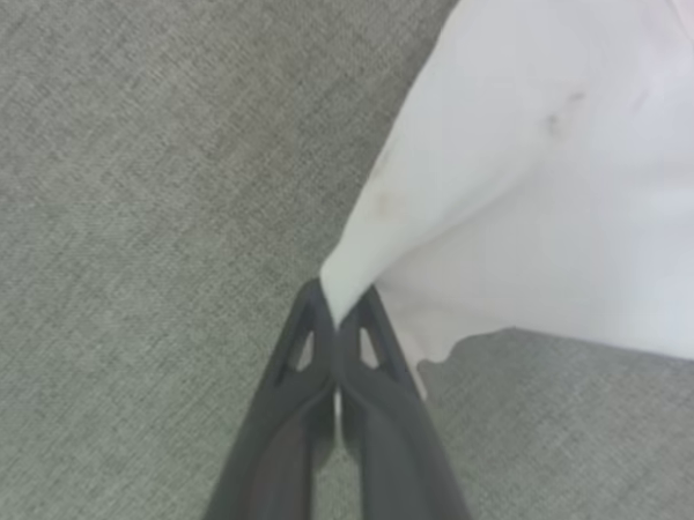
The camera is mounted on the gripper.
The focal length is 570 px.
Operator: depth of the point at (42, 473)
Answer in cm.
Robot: 14.6 centimeters
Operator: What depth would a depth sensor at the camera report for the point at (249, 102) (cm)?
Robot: 13.2 centimeters
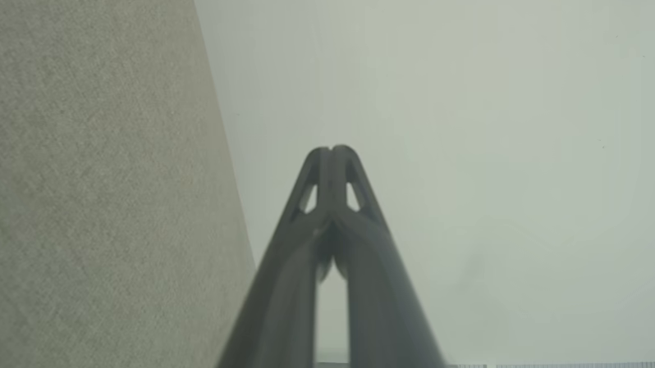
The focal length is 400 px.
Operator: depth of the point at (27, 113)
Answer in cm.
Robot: 16.2 centimeters
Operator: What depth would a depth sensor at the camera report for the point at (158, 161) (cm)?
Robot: 26.3 centimeters
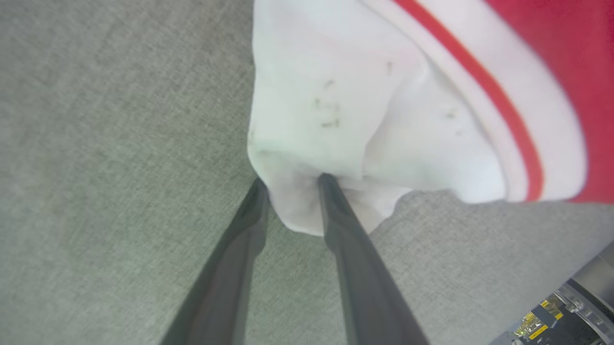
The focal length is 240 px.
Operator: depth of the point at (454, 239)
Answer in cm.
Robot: 10.8 centimeters
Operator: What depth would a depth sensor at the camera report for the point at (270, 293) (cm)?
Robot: 11.0 centimeters
